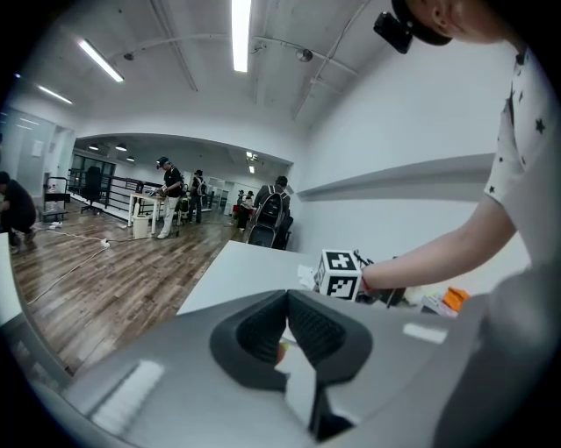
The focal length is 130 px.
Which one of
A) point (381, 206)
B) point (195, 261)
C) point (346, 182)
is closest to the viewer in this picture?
point (381, 206)

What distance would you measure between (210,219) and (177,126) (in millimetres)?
2959

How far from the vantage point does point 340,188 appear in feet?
4.626

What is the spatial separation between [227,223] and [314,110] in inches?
157.73

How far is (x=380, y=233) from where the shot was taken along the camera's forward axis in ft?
2.646

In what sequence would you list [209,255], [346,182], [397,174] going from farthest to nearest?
[209,255]
[346,182]
[397,174]

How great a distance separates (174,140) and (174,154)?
448 millimetres

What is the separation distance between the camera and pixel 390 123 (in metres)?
0.635

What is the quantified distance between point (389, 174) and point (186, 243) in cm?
289.4

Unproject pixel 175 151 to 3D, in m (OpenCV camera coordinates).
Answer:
(-3.347, -2.316, 3.259)

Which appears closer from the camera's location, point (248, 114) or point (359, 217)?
point (359, 217)

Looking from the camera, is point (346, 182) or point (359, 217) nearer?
point (359, 217)

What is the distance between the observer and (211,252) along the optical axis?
211.2cm

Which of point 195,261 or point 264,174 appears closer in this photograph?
point 195,261

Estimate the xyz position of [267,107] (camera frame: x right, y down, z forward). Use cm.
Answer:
(-28.3, -243.9, 223.3)

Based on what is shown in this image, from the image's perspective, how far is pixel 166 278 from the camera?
1121 millimetres

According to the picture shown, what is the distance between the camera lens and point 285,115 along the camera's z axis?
92.53 inches

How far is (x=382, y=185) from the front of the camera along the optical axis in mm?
858

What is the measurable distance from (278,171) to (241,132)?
219.7 cm

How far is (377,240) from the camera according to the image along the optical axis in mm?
821

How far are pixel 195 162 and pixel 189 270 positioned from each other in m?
3.621

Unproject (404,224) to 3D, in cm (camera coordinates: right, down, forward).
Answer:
(76.4, 0.5, 63.9)

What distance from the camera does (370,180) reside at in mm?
926
